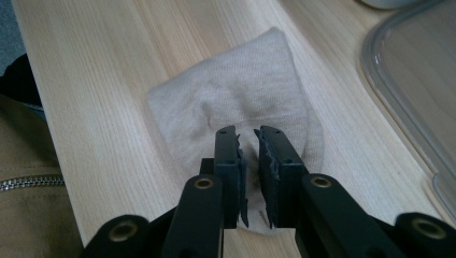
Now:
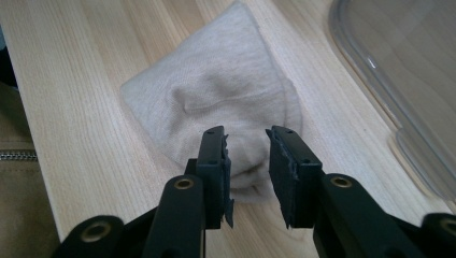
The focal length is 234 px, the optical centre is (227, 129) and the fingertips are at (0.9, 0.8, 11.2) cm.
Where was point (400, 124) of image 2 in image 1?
[436, 169]
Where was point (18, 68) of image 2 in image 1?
[41, 80]
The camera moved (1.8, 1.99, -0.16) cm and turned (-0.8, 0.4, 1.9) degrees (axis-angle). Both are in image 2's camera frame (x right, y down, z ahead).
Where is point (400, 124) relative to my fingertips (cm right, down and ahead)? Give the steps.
Match in image 1: (436, 169)
Lens distortion: small
With the camera's turn undone = (436, 169) rotated by (0.8, -0.4, -1.9) degrees = (434, 159)
Disparity in y = 159 - 124 = 35 px
Pixels from centre = 159 - 129 = 30 px
Depth = (focal length * move down - pixels from centre * move ahead) / disparity = (234 * 1.99 - 30 * (-0.16)) / 35 = (465.66 - (-4.8)) / 35 = 470.46 / 35 = 13.4 cm
Right of the camera = (x - centre x) * depth / focal length = (400 - 227) * 13.4 / 234 = 9.9 cm
Down from the camera = (y - centre y) * depth / focal length = (124 - 129) * 13.4 / 234 = -0.3 cm
Offset = (right, down, depth) - fingertips = (9.9, -0.3, 13.4) - (0.9, 0.8, 11.2) = (9.0, -1.1, 2.2) cm
If I closed now, would that point be between the fingertips? no
